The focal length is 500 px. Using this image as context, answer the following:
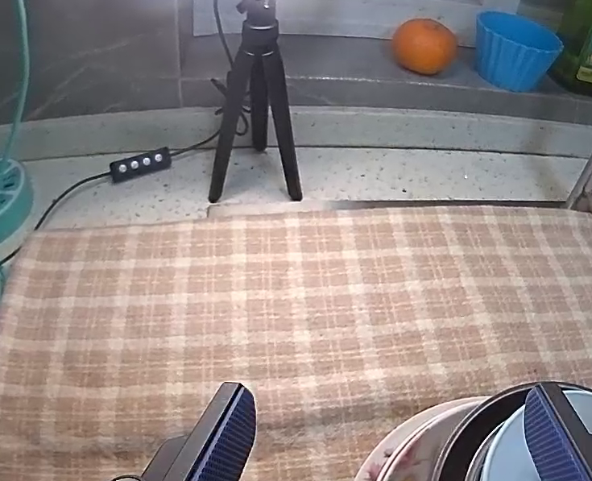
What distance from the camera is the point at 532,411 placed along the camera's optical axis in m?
0.106

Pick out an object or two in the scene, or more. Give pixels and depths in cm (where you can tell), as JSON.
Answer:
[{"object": "blue cup", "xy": [517, 51], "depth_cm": 48.9}, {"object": "checked cloth", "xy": [400, 305], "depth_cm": 38.3}, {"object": "tripod", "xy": [255, 104]}]

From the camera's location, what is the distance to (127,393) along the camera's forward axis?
323 mm

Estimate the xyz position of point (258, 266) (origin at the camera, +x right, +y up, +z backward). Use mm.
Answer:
(-31, -21, -406)

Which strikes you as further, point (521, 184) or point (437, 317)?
point (521, 184)

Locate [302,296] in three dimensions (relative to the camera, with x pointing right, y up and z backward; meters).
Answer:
(0.005, -0.044, -0.387)

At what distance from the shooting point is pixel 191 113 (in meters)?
0.532

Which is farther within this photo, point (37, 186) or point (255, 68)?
point (37, 186)

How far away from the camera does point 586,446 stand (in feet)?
0.262

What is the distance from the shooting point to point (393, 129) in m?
0.561

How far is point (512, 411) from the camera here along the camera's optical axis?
214 millimetres

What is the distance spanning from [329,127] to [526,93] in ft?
0.813

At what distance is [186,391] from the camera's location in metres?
0.326

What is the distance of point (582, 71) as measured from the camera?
52.9cm

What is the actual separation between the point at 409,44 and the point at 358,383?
376mm

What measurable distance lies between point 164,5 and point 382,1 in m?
0.279

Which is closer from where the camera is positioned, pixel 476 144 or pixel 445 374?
pixel 445 374

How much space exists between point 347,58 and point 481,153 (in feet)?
0.673
